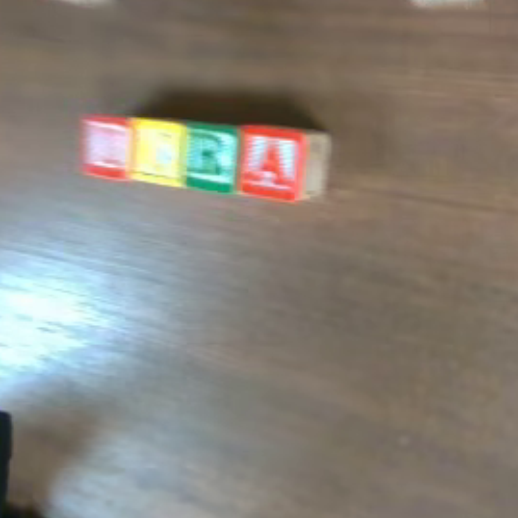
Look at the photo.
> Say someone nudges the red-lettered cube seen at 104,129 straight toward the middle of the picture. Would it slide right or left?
right
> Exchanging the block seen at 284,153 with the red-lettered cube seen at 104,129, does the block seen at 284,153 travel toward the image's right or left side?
left
